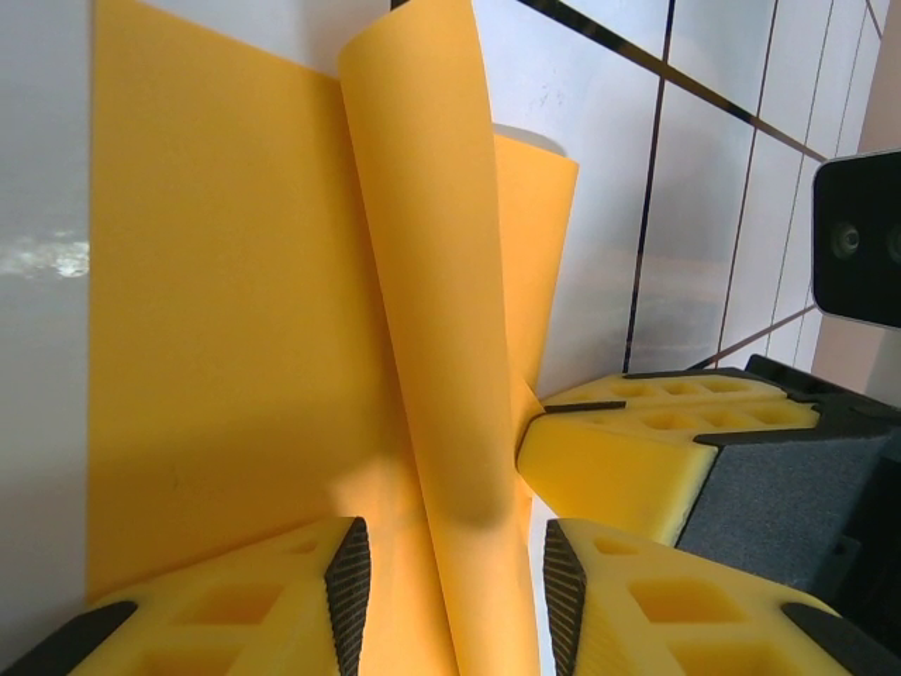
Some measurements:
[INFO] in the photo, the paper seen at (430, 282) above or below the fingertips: above
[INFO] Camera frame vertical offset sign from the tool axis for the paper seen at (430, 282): up
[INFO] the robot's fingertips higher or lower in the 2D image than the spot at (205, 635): higher
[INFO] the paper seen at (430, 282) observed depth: 8 cm
